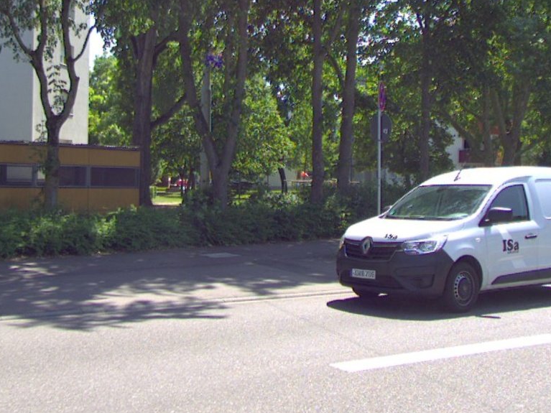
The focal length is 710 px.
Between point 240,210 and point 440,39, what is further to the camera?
point 440,39

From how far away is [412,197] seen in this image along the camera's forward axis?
34.8 ft

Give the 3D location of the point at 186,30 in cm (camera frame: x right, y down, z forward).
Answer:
(-219, -416, 1727)

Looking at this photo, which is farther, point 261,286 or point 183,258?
point 183,258

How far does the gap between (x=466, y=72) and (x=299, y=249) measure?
1193 centimetres

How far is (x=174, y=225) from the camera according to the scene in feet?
48.3

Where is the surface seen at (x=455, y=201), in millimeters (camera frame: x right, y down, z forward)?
(2680, -81, 11349)

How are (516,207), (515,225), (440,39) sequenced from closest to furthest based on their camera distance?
1. (515,225)
2. (516,207)
3. (440,39)

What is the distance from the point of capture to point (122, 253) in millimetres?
13316

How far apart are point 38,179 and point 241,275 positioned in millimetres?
7599

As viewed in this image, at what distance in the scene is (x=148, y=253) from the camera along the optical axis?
13.4 meters

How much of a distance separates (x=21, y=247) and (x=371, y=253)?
645cm

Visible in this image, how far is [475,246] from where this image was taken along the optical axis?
359 inches

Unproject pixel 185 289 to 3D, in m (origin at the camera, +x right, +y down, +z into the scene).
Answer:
(-1.27, 1.11, 9.99)

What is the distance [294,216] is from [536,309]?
29.5ft

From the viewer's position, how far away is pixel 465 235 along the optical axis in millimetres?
9111

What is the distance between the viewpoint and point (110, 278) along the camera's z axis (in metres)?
10.5

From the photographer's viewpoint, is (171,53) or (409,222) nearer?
(409,222)

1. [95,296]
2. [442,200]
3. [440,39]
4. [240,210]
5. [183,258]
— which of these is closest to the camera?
[95,296]

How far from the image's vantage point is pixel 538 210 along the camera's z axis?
10.1 meters

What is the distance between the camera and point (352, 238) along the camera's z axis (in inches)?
378

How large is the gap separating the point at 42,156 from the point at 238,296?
780cm

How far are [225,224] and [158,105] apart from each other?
20189 mm
